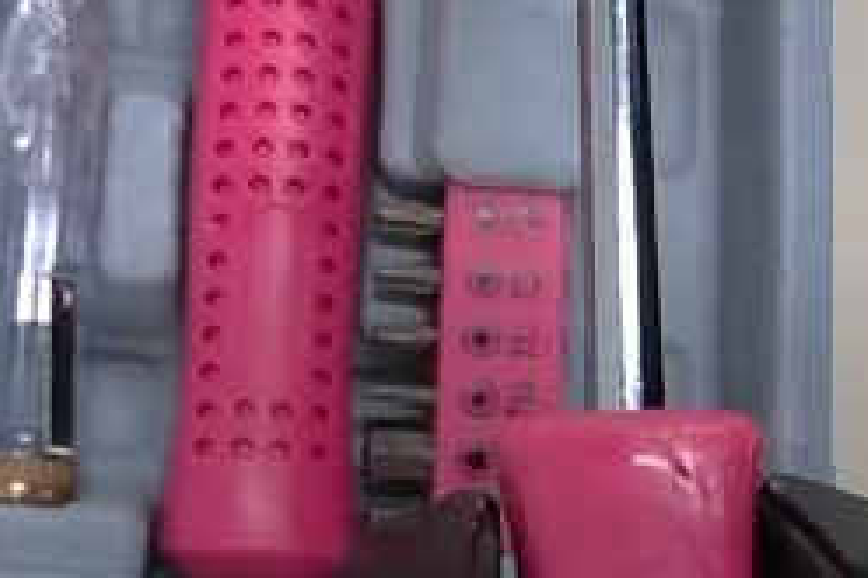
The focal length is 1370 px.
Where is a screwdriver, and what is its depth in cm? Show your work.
Location: (260, 499)
Endpoints: (199, 74), (370, 81)
Span in pixels = √((370 − 199)² + (81 − 74)²) = 171 px
Physical span ≈ 2.2 cm
Depth = focal length × physical span / span in pixels = 1370 × 2.2 / 171 = 17.6 cm
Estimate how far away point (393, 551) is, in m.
0.086
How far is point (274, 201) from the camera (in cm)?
16.9
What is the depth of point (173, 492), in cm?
16.5
